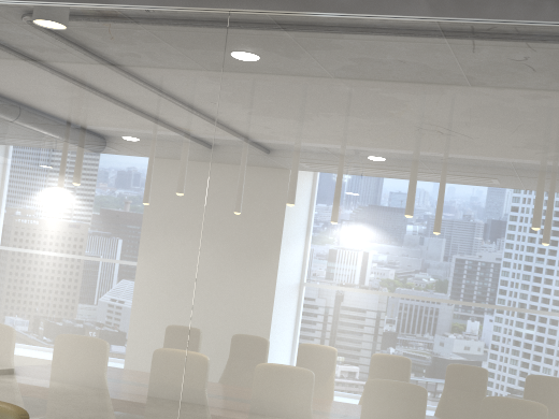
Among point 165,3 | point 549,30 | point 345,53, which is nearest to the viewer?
point 549,30

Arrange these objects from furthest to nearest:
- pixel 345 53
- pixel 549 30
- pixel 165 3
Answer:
pixel 165 3, pixel 345 53, pixel 549 30

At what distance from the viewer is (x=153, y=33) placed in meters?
5.30

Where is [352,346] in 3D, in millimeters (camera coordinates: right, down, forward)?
(362, 685, 4718)

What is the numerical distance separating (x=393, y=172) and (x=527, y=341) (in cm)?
106

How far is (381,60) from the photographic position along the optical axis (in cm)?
486

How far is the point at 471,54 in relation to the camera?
471 cm

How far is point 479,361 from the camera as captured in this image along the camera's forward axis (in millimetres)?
4504

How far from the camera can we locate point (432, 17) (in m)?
4.77

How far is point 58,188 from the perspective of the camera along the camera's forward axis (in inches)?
211

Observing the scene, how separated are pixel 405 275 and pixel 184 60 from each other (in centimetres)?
167

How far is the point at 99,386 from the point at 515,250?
2.32 meters

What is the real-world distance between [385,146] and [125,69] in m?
1.53

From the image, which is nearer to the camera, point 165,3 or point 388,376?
point 388,376

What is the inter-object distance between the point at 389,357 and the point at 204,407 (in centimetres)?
102

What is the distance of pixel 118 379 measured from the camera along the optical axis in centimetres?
511

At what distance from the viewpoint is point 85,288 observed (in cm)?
524

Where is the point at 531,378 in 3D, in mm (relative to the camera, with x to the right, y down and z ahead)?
(1196, 801, 4416)

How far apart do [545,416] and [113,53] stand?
118 inches

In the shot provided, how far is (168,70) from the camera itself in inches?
206

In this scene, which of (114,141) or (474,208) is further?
(114,141)

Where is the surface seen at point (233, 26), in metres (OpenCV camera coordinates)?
(-0.24, -0.96, 5.14)

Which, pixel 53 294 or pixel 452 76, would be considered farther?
pixel 53 294
